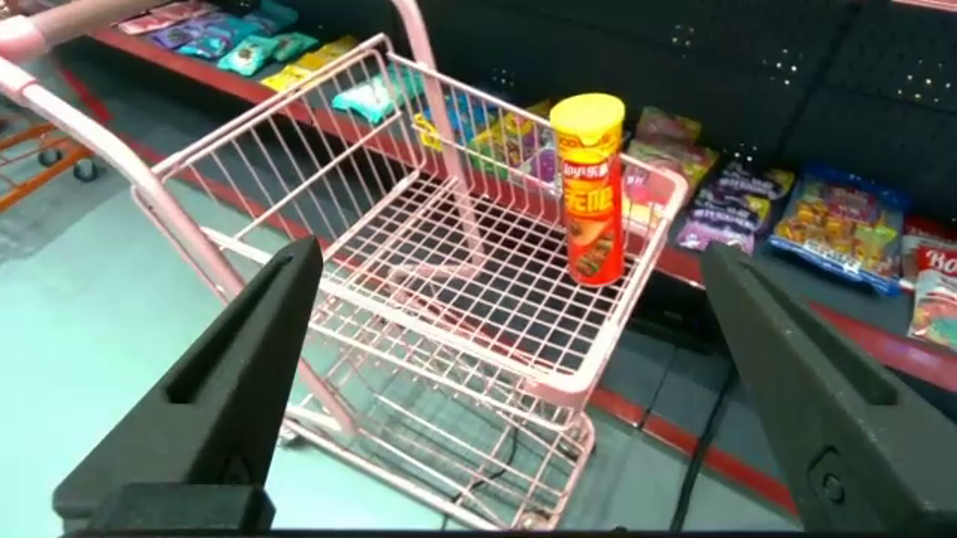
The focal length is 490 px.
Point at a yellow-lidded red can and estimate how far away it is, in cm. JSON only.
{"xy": [586, 117], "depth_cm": 44.8}
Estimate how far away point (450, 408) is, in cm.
109.0
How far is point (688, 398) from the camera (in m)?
1.001
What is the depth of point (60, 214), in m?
1.553
